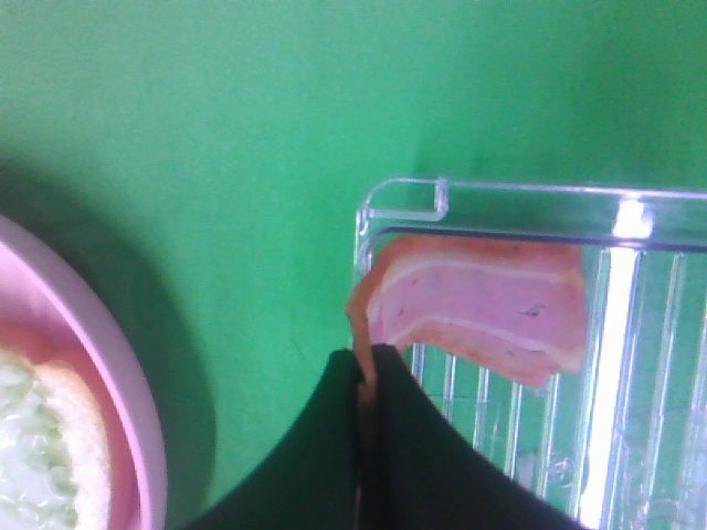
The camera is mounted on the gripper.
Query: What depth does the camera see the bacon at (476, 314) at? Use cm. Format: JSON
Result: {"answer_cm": 17.3}
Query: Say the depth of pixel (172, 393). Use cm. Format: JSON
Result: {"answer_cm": 20.4}
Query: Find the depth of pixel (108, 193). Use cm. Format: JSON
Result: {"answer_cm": 19.5}
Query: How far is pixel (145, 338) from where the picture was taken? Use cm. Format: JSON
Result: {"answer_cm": 20.1}
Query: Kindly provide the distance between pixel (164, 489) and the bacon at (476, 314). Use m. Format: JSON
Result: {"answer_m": 0.119}
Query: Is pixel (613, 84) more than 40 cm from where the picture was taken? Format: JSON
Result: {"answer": false}
